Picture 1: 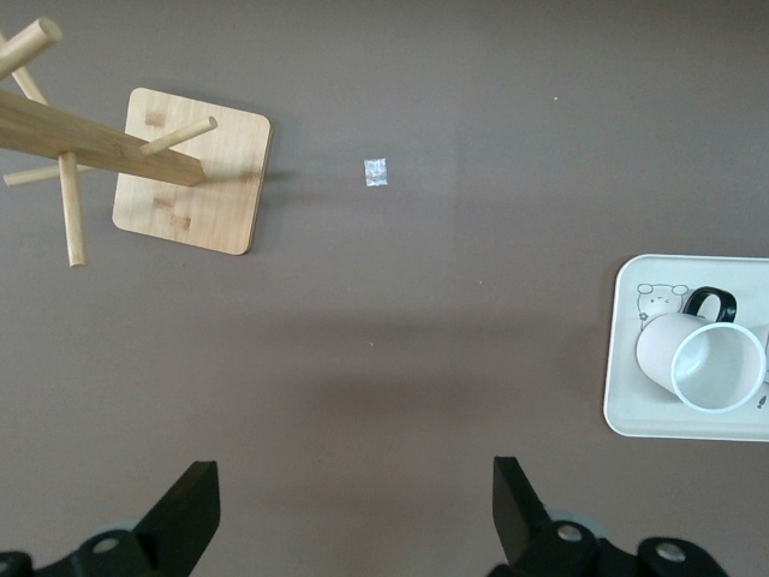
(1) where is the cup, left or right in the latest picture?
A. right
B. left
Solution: A
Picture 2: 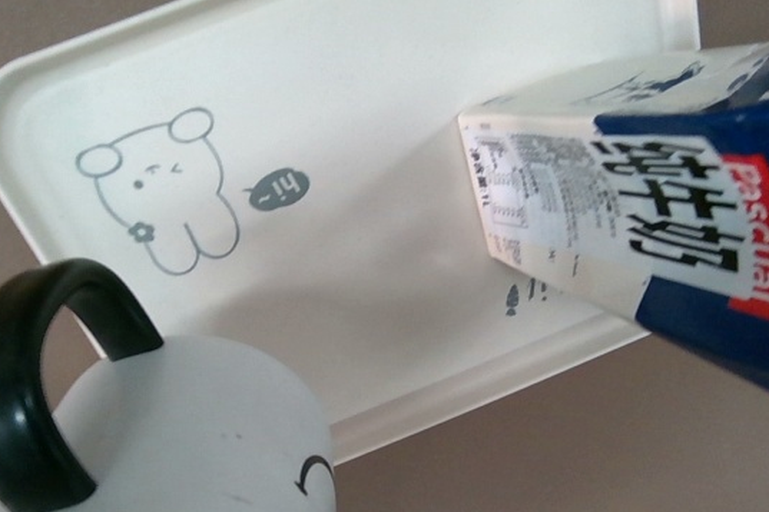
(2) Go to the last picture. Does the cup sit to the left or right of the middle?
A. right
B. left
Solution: B
